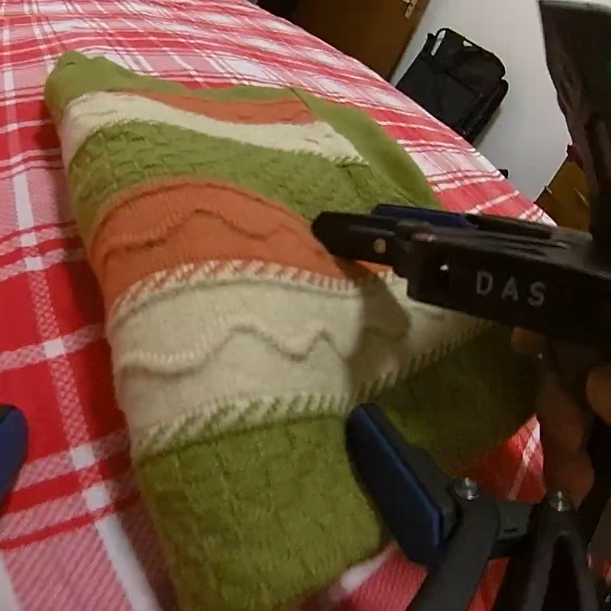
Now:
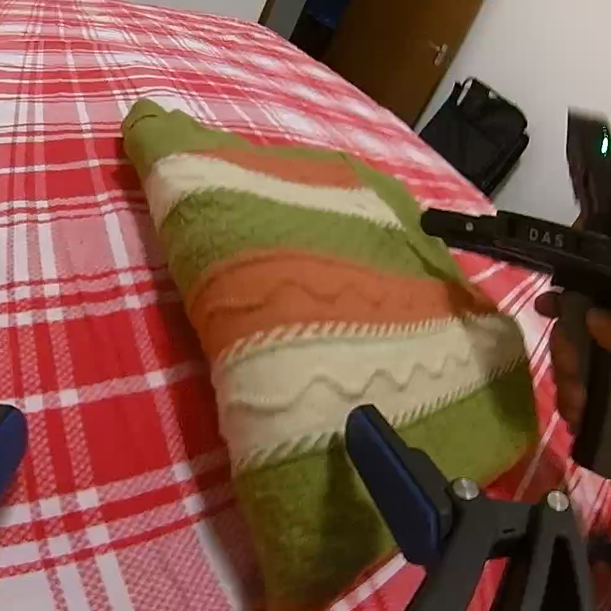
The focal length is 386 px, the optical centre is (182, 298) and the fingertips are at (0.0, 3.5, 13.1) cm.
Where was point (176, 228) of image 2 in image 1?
[81, 169]
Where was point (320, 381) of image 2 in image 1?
[244, 332]
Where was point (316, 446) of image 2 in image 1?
[242, 422]
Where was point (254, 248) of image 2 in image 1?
[162, 177]
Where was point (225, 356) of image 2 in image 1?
[119, 306]
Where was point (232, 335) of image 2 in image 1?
[127, 279]
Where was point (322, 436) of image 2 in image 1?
[250, 408]
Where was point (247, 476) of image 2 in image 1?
[146, 463]
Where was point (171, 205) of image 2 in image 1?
[79, 144]
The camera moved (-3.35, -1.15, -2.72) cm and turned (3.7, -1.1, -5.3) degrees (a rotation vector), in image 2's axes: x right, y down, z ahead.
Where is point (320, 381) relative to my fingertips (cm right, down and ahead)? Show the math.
Match in image 1: (244, 332)
Lens distortion: too large to triangulate
Estimated depth ≈ 12.5 cm
Right of the camera ≈ 4.8 cm
Down from the camera ≈ 2.9 cm
From the fingertips = (right, down, depth) - fingertips = (4.8, 2.9, 12.5) - (0.0, 3.5, 13.1) = (4.8, -0.6, -0.6) cm
Would the fingertips close on that exact spot? maybe
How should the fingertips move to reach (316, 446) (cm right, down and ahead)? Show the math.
Match in image 1: (242, 422)
Lens distortion: too large to triangulate
Estimated depth ≈ 11.2 cm
Right of the camera ≈ 4.3 cm
Down from the camera ≈ 4.8 cm
From the fingertips = (right, down, depth) - fingertips = (4.3, 4.8, 11.2) - (0.0, 3.5, 13.1) = (4.3, 1.3, -1.9) cm
Would the fingertips close on that exact spot? maybe
